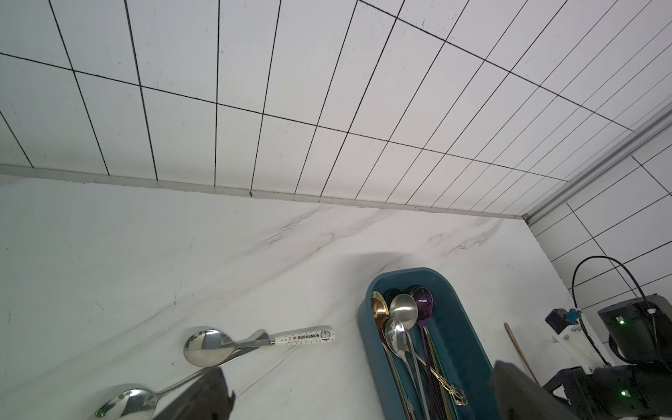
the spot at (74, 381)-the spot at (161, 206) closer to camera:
spot at (74, 381)
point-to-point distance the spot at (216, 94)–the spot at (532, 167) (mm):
655
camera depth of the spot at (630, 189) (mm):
570
